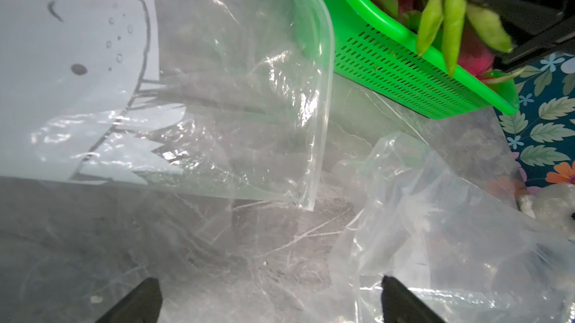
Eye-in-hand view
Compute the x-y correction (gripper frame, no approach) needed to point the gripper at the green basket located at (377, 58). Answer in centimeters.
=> right: 11.7, then up: 6.9
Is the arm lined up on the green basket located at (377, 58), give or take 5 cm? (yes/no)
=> No
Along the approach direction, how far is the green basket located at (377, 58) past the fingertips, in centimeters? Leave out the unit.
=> 21.9
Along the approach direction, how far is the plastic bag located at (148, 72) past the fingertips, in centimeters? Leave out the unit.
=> 5.5
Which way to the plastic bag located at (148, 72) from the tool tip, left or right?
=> left
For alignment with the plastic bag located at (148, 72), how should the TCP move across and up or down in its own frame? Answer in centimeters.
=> left: 6.1, then up: 7.4
